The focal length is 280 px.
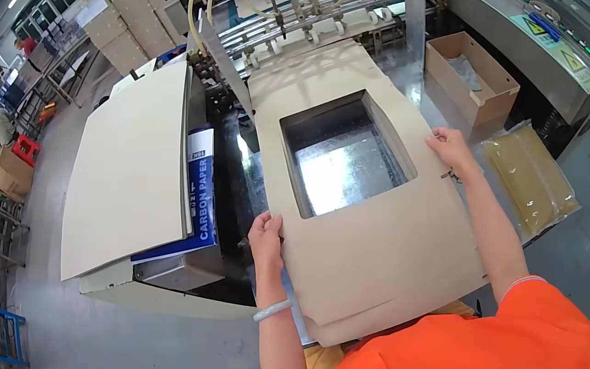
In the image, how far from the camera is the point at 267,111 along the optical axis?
707mm

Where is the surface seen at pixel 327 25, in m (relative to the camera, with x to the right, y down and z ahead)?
(0.094, -0.498, 0.780)

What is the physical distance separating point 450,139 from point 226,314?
1.063 m

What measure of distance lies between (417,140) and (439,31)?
0.548 meters

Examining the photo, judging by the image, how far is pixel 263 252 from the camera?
47.1cm

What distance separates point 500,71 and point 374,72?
0.355 m

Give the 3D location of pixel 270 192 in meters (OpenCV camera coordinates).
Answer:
(-0.050, 0.017, 0.567)

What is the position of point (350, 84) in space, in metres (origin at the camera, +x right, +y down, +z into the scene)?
(0.137, -0.251, 0.674)

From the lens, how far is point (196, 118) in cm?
70.4

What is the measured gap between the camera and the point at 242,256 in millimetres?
655

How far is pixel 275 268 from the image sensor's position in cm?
46.4

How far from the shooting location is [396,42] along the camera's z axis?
831 millimetres

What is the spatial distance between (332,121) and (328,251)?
39.2 cm

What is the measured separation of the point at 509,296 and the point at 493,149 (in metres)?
0.433

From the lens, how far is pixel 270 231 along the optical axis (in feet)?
1.636

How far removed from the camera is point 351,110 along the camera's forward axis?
2.490 ft

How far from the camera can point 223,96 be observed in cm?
96.1

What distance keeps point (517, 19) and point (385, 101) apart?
1.410ft
